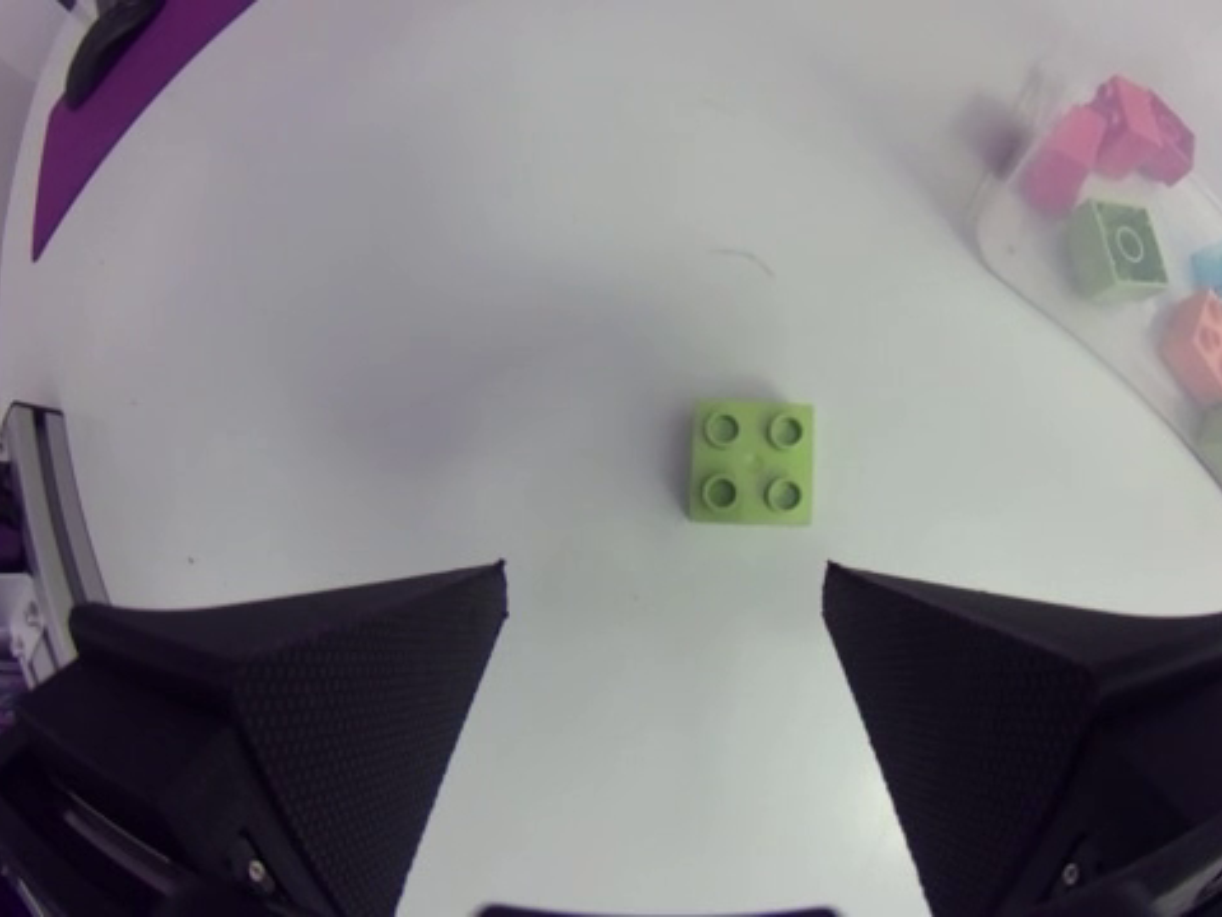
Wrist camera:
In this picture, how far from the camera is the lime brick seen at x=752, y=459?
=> 14.6 cm
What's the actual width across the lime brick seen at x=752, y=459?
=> 3.1 cm
